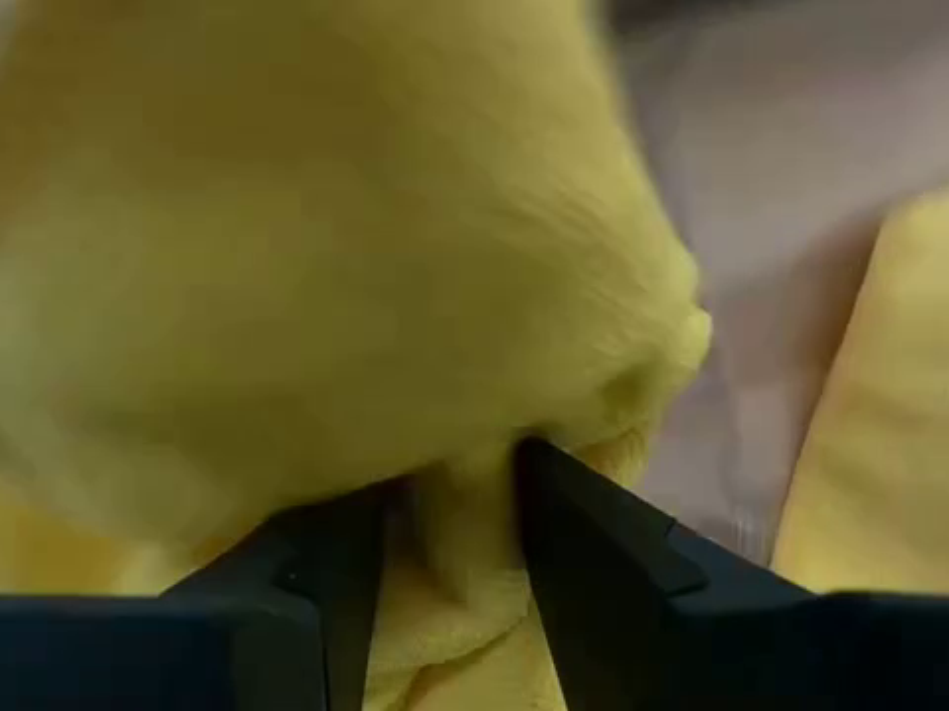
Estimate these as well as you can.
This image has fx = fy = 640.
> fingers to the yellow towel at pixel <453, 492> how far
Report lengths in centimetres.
1.5 cm
